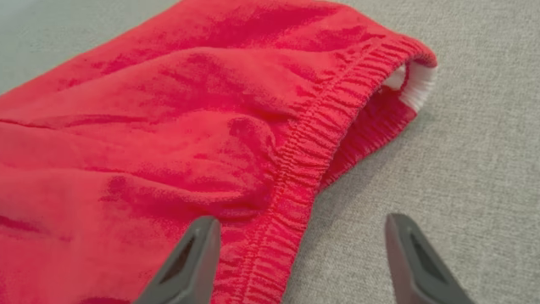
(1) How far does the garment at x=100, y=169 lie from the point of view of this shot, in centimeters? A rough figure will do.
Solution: About 16 cm.
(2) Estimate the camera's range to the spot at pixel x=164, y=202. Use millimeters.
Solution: About 147 mm.
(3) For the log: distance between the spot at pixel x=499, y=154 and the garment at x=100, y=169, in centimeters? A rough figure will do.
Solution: About 16 cm.
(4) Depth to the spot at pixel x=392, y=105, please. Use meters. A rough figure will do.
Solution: About 0.19 m.
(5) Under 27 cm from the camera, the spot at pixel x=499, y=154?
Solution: Yes.
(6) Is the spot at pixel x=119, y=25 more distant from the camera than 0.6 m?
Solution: No.
